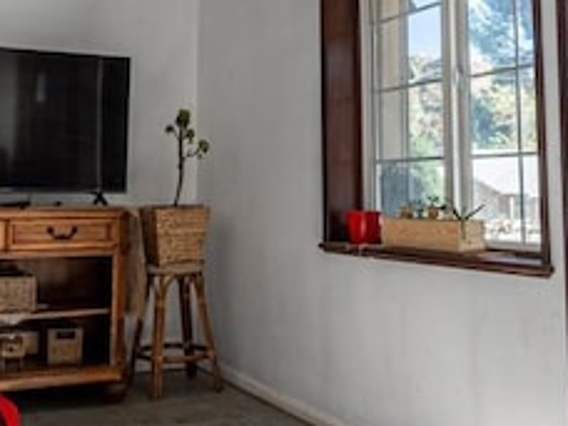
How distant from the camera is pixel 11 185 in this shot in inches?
150

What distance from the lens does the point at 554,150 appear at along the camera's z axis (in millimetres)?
2403

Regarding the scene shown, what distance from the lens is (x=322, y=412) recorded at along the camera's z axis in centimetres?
351

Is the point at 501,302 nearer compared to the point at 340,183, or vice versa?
the point at 501,302

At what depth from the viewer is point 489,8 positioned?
9.41 ft

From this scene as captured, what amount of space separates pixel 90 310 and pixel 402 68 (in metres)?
1.79

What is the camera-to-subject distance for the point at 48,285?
418 cm

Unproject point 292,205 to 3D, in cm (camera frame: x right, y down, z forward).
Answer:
(3, -4, 373)

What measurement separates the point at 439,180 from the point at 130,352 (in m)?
1.98

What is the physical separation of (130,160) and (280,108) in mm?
1089

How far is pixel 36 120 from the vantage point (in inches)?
152

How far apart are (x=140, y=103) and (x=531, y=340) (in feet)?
8.85

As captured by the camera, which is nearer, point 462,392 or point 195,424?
point 462,392

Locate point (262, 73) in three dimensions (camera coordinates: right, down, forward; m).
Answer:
(-0.11, -0.68, 3.97)

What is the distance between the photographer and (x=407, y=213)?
307 centimetres

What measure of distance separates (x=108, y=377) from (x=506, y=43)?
228cm

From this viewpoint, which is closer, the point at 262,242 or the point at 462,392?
the point at 462,392

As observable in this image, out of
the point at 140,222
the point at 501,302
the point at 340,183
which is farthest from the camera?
the point at 140,222

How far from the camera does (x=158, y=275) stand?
3894mm

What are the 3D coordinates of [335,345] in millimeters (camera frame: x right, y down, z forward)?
(197, 516, 3448)

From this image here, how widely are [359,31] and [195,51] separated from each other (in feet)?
4.68

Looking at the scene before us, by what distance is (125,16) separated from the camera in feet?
14.6

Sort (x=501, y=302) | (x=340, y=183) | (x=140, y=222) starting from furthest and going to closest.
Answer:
(x=140, y=222) → (x=340, y=183) → (x=501, y=302)
